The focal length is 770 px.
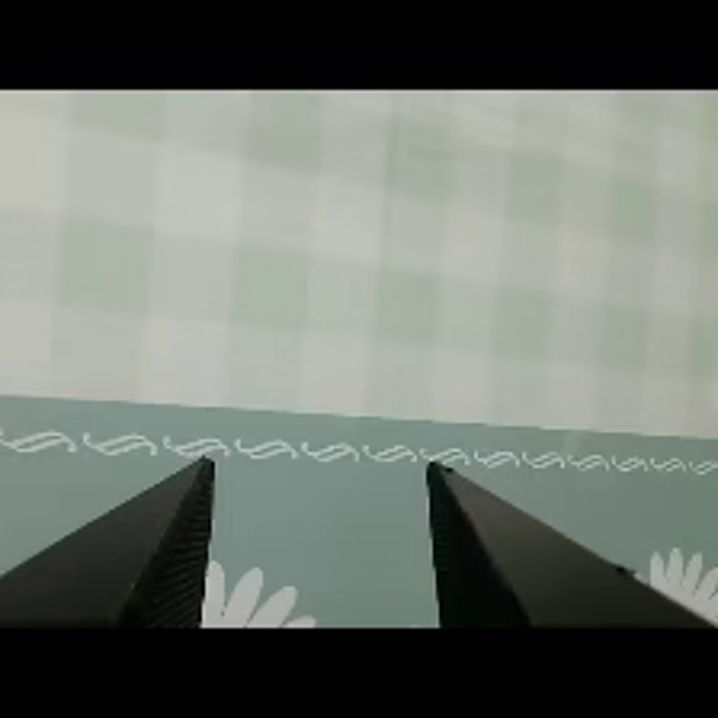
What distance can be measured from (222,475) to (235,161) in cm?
14.5

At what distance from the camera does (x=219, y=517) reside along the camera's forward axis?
0.352 m

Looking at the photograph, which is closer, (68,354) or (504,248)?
(68,354)

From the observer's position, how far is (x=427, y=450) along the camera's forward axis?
0.405 meters

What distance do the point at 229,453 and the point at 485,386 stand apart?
0.150 m

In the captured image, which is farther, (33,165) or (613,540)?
(613,540)

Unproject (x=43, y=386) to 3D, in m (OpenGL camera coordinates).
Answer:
(-0.120, -0.006, -0.317)

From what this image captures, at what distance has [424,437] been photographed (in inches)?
15.90

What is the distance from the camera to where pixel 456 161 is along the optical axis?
0.410m

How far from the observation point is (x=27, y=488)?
0.314 metres

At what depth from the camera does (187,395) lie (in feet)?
1.133

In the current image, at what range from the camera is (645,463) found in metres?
0.477

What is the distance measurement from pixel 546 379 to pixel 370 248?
0.440ft

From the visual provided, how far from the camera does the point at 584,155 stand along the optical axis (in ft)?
1.476

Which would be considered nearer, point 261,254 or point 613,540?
point 261,254

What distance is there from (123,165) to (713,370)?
0.389 metres

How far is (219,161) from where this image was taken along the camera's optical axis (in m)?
0.350

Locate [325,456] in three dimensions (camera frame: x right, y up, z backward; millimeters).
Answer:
(-4, -42, -378)

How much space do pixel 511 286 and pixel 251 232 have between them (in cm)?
15.4

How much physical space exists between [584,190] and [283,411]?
0.747 ft

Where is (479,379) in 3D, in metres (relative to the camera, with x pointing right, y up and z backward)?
(0.079, -0.005, -0.419)
